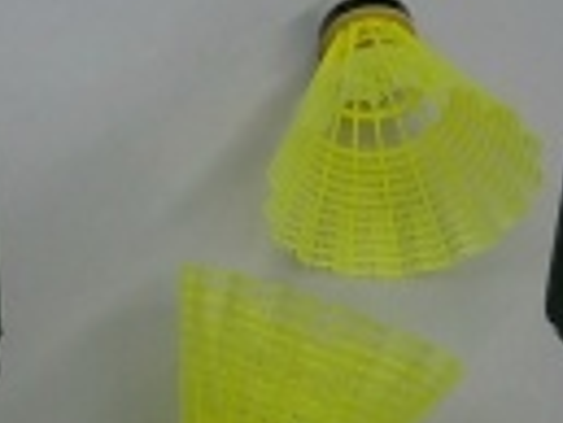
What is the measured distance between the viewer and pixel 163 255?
24.4cm

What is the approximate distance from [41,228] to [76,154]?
0.024 metres

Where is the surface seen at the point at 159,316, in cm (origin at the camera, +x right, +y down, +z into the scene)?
(-3.1, 2.6, 23.7)

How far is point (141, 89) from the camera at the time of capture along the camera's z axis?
26.5 cm

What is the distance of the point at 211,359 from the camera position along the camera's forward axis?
0.188 metres

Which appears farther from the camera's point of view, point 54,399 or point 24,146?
point 24,146

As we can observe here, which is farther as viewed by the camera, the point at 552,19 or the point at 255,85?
the point at 552,19

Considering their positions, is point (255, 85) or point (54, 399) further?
point (255, 85)

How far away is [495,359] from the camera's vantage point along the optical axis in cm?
24.9

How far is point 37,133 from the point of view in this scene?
9.95 inches

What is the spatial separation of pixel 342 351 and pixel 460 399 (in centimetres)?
7.2

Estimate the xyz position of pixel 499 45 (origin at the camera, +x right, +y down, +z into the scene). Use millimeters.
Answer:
(65, -50, 294)

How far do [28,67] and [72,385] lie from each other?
92 mm

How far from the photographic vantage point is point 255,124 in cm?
26.7

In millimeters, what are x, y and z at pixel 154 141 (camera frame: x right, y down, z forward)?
(-35, -19, 258)

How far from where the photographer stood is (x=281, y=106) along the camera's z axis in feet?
0.888

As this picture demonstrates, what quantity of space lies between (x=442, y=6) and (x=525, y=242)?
0.080 m

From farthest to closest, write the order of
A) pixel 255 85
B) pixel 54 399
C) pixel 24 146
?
pixel 255 85 > pixel 24 146 > pixel 54 399

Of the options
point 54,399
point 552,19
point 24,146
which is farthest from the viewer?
point 552,19

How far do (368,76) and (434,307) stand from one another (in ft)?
0.208

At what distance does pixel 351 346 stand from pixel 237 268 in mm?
70

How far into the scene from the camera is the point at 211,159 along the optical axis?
0.259 m

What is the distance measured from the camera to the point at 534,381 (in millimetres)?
248
